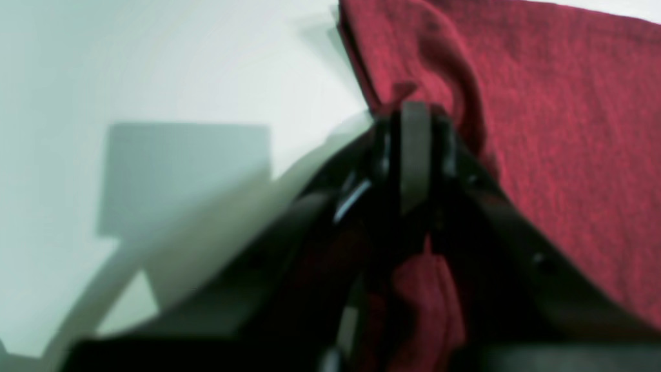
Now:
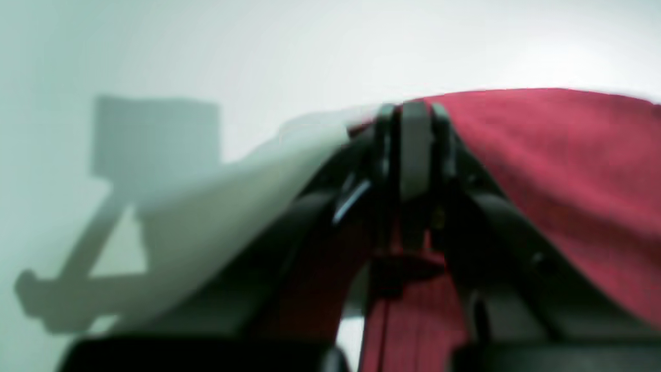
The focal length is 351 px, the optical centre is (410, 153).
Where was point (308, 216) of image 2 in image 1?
on the gripper
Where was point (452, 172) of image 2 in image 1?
on the gripper
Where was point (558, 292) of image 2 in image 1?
on the gripper
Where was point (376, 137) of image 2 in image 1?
on the gripper
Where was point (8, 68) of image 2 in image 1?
out of view
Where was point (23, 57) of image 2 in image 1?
out of view
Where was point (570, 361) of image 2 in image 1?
on the gripper
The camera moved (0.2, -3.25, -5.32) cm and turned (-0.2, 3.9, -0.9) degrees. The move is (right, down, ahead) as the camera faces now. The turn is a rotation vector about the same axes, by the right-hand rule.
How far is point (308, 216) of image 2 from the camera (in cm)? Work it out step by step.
Match in image 1: it moves with the camera, so can't triangulate
Depth ≈ 7.3 cm
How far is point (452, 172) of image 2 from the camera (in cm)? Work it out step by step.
Match in image 1: it moves with the camera, so can't triangulate
Depth ≈ 9.0 cm
